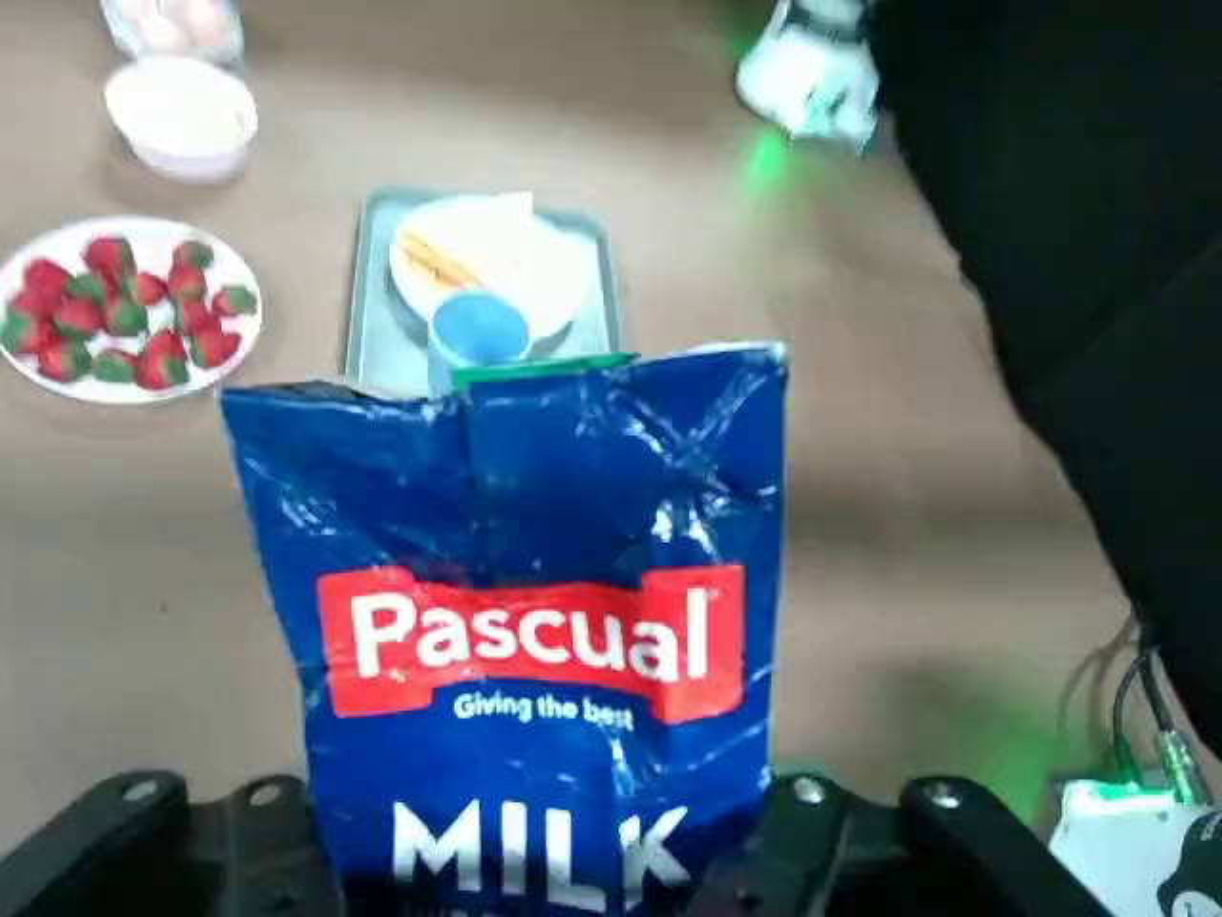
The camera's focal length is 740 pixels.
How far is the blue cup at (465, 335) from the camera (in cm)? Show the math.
True span ≈ 8.1 cm
Endpoints: (427, 353), (520, 312)
Span in the image = √((520 − 427)² + (353 − 312)²) = 102 px
Depth = focal length × true span ÷ span in the image = 740 × 8.1 ÷ 102 = 58.8 cm
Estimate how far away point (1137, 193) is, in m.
0.798
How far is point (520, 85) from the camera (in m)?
0.916
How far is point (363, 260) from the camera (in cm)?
69.4
